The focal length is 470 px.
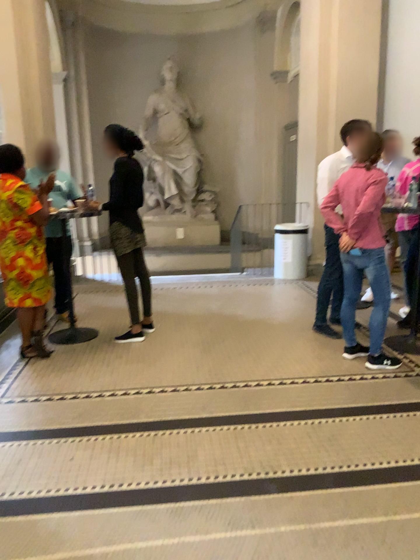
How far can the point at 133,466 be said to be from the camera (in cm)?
228

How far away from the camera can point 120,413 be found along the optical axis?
278 centimetres

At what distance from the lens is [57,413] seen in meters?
2.79

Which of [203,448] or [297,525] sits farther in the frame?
[203,448]

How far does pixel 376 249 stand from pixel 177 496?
84.5 inches

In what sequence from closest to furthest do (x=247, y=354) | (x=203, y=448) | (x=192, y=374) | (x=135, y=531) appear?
(x=135, y=531), (x=203, y=448), (x=192, y=374), (x=247, y=354)

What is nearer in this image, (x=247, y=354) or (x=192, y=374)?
(x=192, y=374)

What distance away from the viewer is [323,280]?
3.76 meters

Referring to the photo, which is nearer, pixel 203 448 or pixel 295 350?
pixel 203 448

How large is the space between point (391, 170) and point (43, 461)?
3.22 meters

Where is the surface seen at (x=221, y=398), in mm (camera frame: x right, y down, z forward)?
(64, 760, 2955)

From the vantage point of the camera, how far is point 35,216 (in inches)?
136

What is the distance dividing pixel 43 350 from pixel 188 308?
1.65 metres

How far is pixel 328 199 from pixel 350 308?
0.83 meters

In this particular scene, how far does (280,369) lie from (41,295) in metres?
1.90

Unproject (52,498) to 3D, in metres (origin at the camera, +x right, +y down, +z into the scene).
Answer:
(-0.70, 0.97, 2.05)

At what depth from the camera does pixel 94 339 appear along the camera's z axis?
13.5ft

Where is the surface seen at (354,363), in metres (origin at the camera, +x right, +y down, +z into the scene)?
(1.06, 0.63, 3.44)

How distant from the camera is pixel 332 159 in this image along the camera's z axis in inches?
147

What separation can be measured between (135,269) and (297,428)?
6.47 feet

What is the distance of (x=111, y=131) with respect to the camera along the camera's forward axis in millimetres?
3713

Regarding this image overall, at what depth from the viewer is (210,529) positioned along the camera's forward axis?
1858 mm

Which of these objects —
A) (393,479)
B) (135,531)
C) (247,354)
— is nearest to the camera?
(135,531)
